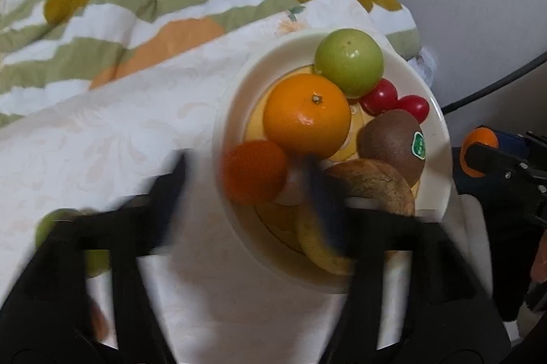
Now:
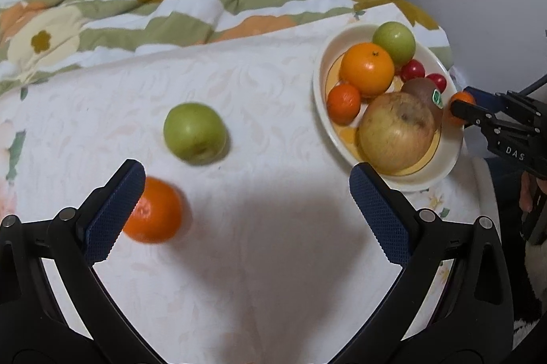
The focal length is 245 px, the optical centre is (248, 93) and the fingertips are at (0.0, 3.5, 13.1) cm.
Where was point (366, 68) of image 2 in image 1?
[302, 124]
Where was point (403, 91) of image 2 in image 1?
[366, 147]
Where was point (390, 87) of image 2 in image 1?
[346, 139]
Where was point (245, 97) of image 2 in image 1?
[130, 178]
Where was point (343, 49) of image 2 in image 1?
[271, 80]
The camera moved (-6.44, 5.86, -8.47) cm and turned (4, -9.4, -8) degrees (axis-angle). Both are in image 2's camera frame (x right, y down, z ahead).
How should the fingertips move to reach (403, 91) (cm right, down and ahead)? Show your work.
Same point in image 1: (366, 147)
Lens distortion: significant, but it mostly cancels in the depth
Corrected for the turn = (366, 147) rotated by (-4, 9.4, 8) degrees = (412, 193)
Disparity in y = 193 − 91 = 102 px
Pixels from centre = 193 − 93 = 100 px
Depth = (focal length × move down − pixels from centre × move ahead) / disparity = (245 × 5.86 − 100 × (-8.47)) / 102 = (1435.7 − (-847)) / 102 = 2282.7 / 102 = 22.4 cm
Right of the camera ≈ 16.6 cm
Down from the camera ≈ -0.2 cm
From the fingertips = (right, down, depth) − fingertips = (16.6, -0.2, 22.4) − (0.0, 3.5, 13.1) = (16.6, -3.7, 9.3) cm
Would the fingertips close on that exact spot? no
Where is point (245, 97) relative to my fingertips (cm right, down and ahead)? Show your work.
Same point in image 1: (130, 178)
Lens distortion: too large to triangulate
Depth by eye ≈ 24.6 cm
Right of the camera = (x − centre x) × depth / focal length = (245 − 248) × 24.6 / 245 = -0.3 cm
Down from the camera = (y − centre y) × depth / focal length = (97 − 93) × 24.6 / 245 = 0.4 cm
From the fingertips = (right, down, depth) − fingertips = (-0.3, 0.4, 24.6) − (0.0, 3.5, 13.1) = (-0.3, -3.1, 11.5) cm
Would the fingertips close on that exact spot? no
